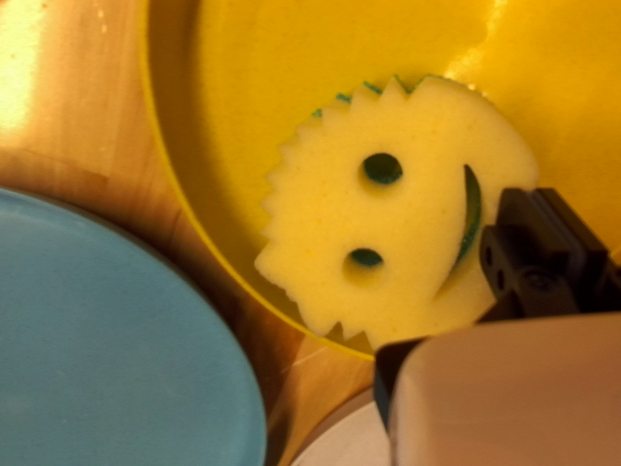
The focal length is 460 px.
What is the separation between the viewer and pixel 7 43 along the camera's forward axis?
0.589ft

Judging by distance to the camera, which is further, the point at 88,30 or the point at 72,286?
the point at 72,286

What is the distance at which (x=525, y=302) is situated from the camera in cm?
10.1

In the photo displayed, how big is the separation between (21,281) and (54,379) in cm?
5.6

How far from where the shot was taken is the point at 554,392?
2.54 inches

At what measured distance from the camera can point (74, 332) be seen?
226 mm

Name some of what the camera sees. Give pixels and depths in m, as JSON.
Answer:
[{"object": "sponge", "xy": [415, 207], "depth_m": 0.155}]

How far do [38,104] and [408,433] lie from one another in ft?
0.62

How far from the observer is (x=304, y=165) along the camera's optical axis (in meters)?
0.16

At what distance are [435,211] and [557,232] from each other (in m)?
0.04

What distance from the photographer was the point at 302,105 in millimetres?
186

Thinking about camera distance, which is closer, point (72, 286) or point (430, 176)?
point (430, 176)

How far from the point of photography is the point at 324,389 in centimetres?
24.8

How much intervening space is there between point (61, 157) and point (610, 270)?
0.663 ft

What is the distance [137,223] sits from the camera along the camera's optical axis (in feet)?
0.68

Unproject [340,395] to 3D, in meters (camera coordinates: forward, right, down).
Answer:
(0.250, 0.017, 0.088)

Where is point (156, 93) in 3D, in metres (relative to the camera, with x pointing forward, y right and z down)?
(0.168, -0.055, -0.050)
